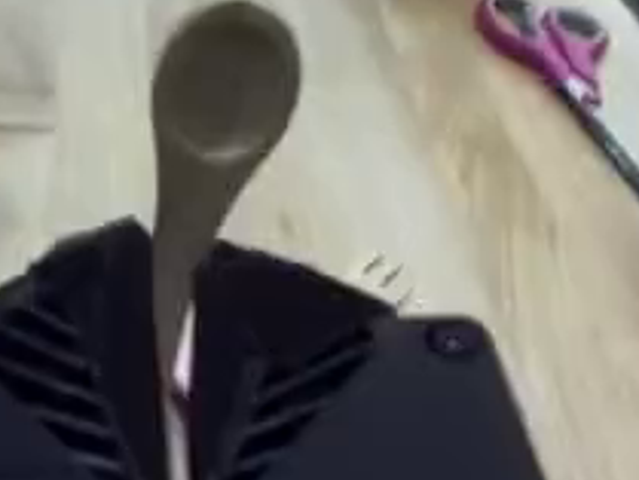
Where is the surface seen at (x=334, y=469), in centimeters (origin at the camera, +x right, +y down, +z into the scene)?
(0.1, 2.6, 13.2)

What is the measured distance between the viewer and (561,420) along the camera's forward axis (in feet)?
1.392

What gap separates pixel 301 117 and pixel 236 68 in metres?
0.349

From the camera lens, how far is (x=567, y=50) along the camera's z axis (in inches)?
25.13

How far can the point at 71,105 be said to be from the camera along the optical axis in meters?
0.496

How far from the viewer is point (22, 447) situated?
13.1cm

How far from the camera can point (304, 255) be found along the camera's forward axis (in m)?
0.456

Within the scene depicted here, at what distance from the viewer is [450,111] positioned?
578mm

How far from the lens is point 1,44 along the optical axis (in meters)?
0.520

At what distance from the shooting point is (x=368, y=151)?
530 millimetres

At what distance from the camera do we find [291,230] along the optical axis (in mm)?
467

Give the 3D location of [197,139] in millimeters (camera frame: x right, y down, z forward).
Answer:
(-21, -17, 191)

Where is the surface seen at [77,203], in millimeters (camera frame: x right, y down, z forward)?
(-98, -15, 444)
